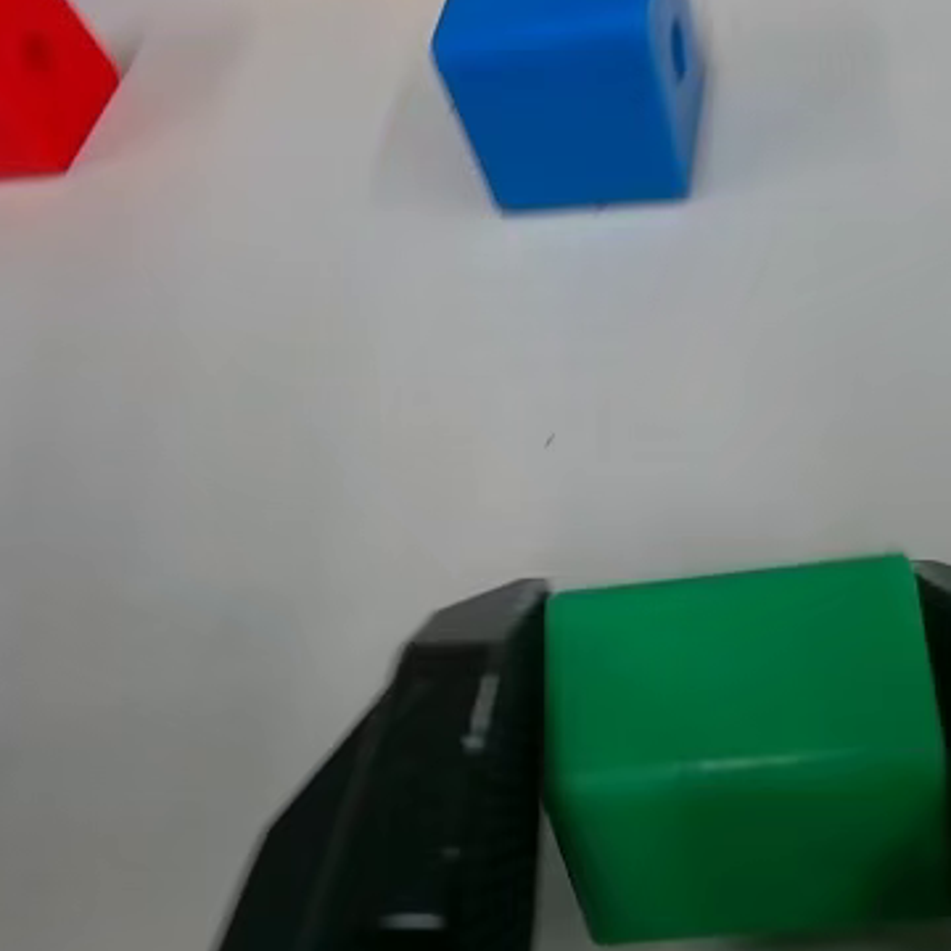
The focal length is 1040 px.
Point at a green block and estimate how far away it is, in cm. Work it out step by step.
Location: (743, 722)
Endpoints: (547, 780), (938, 735)
Size in the image = √((938 − 547)² + (780 − 735)²) = 394 px
Real size ≈ 2.9 cm
Depth = focal length × real size ÷ size in the image = 1040 × 2.9 ÷ 394 = 7.7 cm
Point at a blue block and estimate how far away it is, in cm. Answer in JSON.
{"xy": [566, 48], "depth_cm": 13.4}
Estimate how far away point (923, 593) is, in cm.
8.8
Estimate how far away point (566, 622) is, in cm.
8.6
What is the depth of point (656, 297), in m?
0.144
